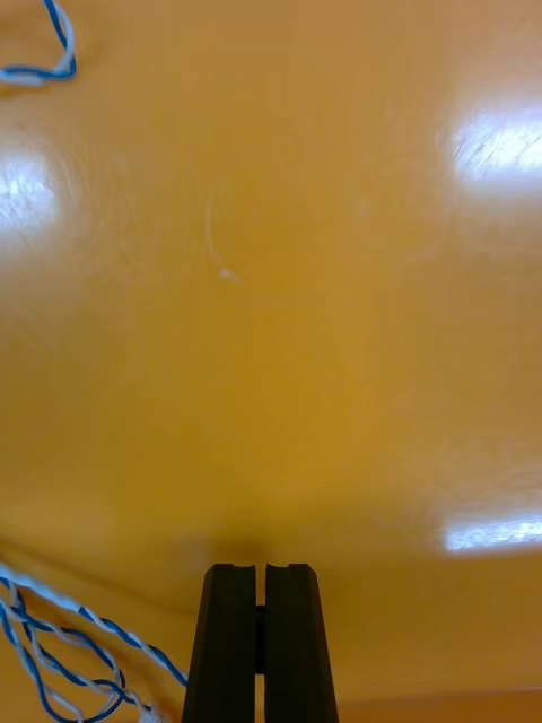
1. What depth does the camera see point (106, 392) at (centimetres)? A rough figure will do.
about 10 centimetres
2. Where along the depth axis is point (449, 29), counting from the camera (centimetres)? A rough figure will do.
about 8 centimetres
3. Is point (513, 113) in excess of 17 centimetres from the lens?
no
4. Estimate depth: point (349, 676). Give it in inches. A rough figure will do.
about 5 inches
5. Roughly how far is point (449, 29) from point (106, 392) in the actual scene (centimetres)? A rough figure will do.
about 10 centimetres
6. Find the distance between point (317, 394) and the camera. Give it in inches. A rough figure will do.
about 4 inches
